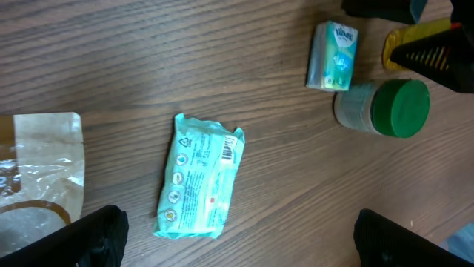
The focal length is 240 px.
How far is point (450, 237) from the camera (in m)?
0.578
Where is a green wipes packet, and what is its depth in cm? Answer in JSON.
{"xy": [204, 156], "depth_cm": 24.3}
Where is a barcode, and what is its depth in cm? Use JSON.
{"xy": [229, 139], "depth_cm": 25.6}
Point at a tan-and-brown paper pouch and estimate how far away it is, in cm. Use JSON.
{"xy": [41, 147], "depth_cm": 19.5}
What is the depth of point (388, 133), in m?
0.269
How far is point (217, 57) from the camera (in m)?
0.253
